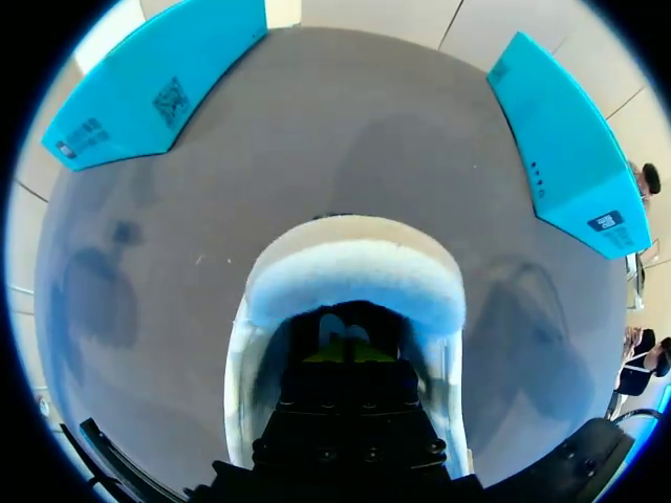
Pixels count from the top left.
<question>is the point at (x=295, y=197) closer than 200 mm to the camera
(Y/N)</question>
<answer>Y.</answer>
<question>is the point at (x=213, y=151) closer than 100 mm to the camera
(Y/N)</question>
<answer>N.</answer>
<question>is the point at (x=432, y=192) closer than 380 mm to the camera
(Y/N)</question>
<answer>Y.</answer>
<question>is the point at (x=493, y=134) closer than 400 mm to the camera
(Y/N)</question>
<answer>Y.</answer>
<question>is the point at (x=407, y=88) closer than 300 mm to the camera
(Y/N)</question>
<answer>Y.</answer>
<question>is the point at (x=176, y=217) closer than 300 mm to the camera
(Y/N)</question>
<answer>Y.</answer>
